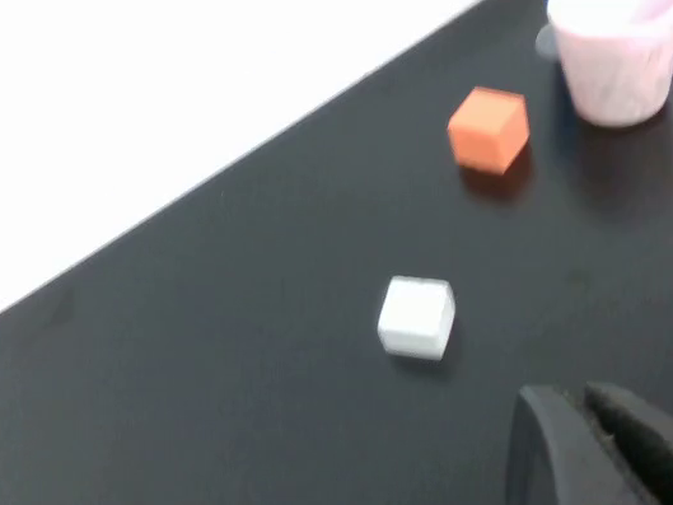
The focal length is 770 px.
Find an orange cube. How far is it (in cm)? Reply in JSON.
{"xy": [489, 127], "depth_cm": 51.0}
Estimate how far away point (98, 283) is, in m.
0.591
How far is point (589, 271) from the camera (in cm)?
44.9
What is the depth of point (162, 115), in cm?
58.1
